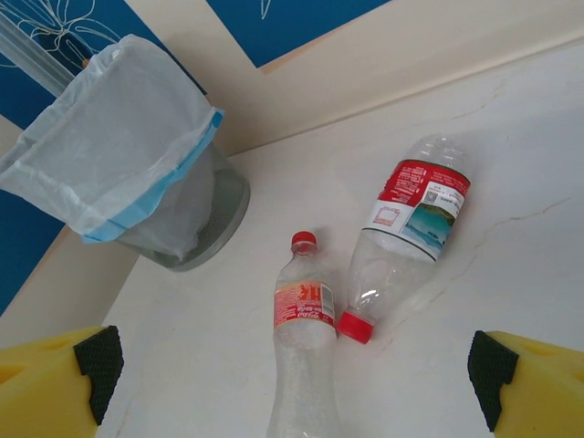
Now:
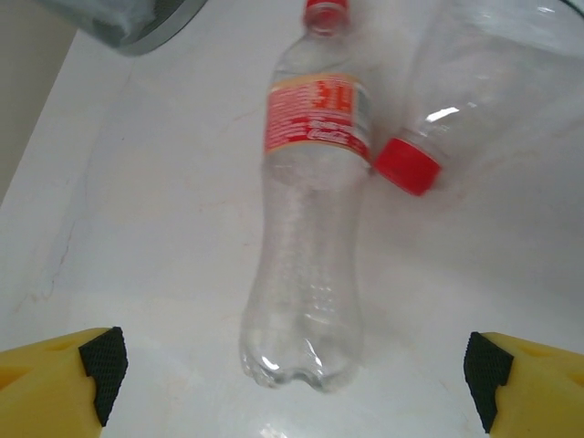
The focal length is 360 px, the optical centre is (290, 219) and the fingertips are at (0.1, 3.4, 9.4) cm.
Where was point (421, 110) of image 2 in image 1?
[356, 294]
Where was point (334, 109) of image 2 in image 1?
[310, 300]
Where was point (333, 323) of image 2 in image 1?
[324, 434]
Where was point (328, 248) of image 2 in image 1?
[317, 384]
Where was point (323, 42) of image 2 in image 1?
[303, 261]
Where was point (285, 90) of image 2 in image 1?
[283, 291]
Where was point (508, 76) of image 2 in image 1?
[398, 271]
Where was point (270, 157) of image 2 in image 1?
[277, 330]
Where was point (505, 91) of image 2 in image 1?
[399, 279]
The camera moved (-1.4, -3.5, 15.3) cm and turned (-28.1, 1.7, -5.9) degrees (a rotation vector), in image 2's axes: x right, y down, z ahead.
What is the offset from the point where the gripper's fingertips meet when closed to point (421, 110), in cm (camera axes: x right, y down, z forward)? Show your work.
Match in image 1: (356, 294)
Lens distortion: small
Corrected for the turn = (356, 294) rotated by (28.1, -1.7, 5.9) degrees = (347, 120)
Disparity in x = 347 − 421 = -74 px
Pixels from centre = 347 − 290 = 57 px
Depth = (focal length × move right − pixels from centre × move ahead) ÷ disparity = (360 × (-1.4) − 57 × 15.3) ÷ (-74) = (-504 − 872.1) ÷ (-74) = -1376.1 ÷ (-74) = 18.6 cm
Right of the camera = (x − centre x) × depth ÷ focal length = (421 − 290) × 18.6 ÷ 360 = 6.8 cm
Down from the camera = (y − centre y) × depth ÷ focal length = (110 − 219) × 18.6 ÷ 360 = -5.6 cm
From the fingertips = (right, down, depth) − fingertips = (6.8, -5.6, 18.6) − (0.1, 3.4, 9.4) = (6.7, -9.0, 9.2) cm
Between the fingers? no
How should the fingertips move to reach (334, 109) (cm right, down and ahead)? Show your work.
Match in image 1: (310, 300)
Lens distortion: small
Corrected for the turn = (310, 300) rotated by (28.1, -1.7, 5.9) degrees = (300, 121)
Disparity in x = 300 − 334 = -34 px
Pixels from centre = 300 − 290 = 10 px
Depth = (focal length × move right − pixels from centre × move ahead) ÷ disparity = (360 × (-1.4) − 10 × 15.3) ÷ (-34) = (-504 − 153) ÷ (-34) = -657 ÷ (-34) = 19.3 cm
Right of the camera = (x − centre x) × depth ÷ focal length = (334 − 290) × 19.3 ÷ 360 = 2.4 cm
Down from the camera = (y − centre y) × depth ÷ focal length = (109 − 219) × 19.3 ÷ 360 = -5.9 cm
From the fingertips = (right, down, depth) − fingertips = (2.4, -5.9, 19.3) − (0.1, 3.4, 9.4) = (2.3, -9.3, 9.9) cm
Between the fingers? no
